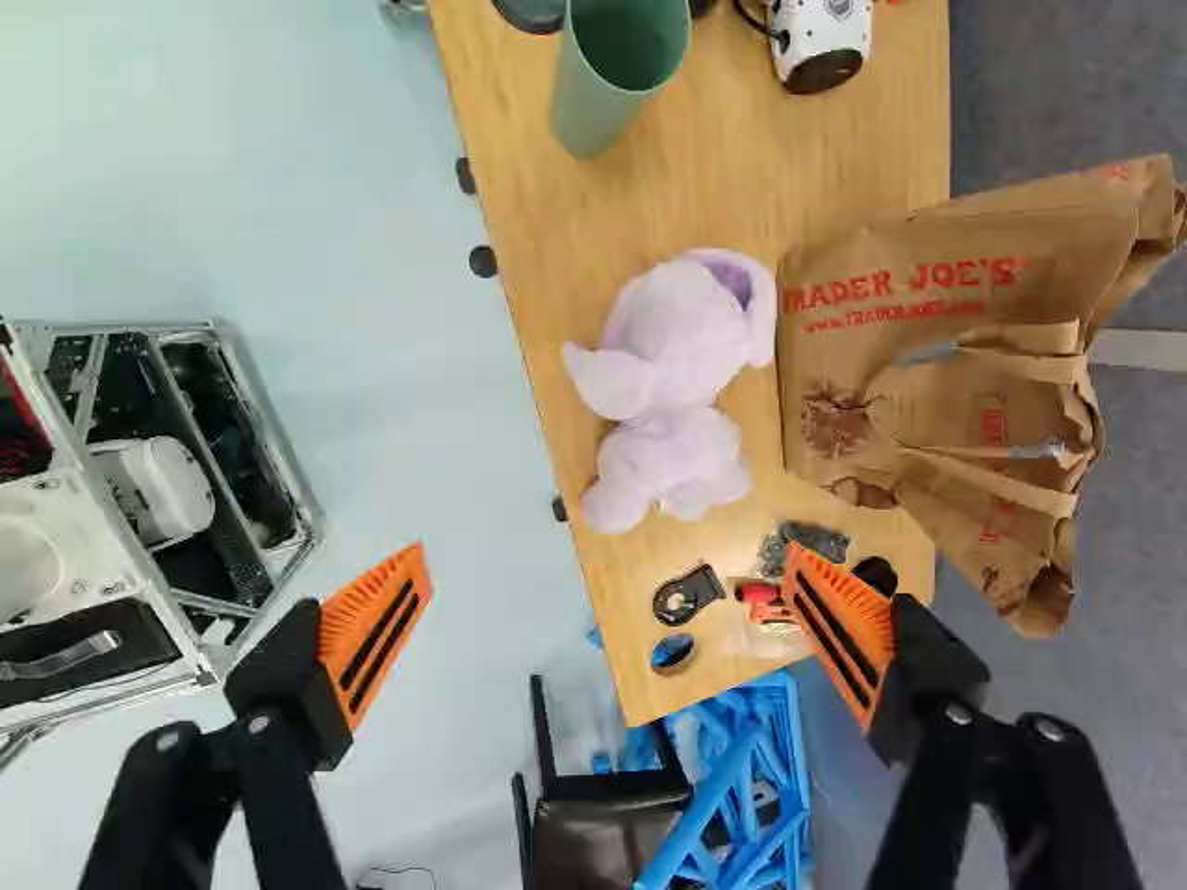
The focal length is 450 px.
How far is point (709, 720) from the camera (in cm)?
142.3
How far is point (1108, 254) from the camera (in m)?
0.257
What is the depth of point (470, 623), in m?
1.281
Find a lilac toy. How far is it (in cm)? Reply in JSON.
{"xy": [677, 381], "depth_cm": 38.0}
